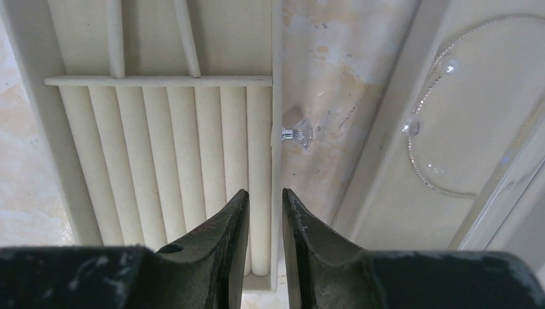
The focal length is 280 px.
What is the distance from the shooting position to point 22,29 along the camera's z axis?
0.476 feet

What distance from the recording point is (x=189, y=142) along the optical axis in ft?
0.551

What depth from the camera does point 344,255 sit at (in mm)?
68

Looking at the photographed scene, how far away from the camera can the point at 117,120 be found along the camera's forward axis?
0.541 ft

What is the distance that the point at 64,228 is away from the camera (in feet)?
0.700

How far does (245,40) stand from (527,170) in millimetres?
210

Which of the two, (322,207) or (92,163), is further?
(322,207)

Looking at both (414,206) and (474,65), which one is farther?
(414,206)

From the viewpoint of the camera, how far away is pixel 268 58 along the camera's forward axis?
164 mm

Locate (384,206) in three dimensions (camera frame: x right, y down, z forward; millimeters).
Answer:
(81, 37, 203)

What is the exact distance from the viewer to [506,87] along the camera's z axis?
6.69 inches

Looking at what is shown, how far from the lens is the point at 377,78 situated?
16.8 centimetres

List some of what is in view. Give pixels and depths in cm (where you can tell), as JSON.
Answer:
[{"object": "ridged tray", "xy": [160, 161], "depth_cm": 17.2}, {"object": "clear box", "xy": [379, 129]}, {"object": "crystal stud", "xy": [297, 134], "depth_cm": 18.2}, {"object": "wire hoop", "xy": [414, 168]}]

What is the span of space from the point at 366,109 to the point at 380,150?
1.15 inches

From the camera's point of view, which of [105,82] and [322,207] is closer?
[105,82]

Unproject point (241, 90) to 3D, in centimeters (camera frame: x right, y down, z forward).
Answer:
(-1.8, -3.8, 16.3)

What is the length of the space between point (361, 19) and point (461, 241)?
0.183 metres

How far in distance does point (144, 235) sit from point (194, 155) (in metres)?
0.073
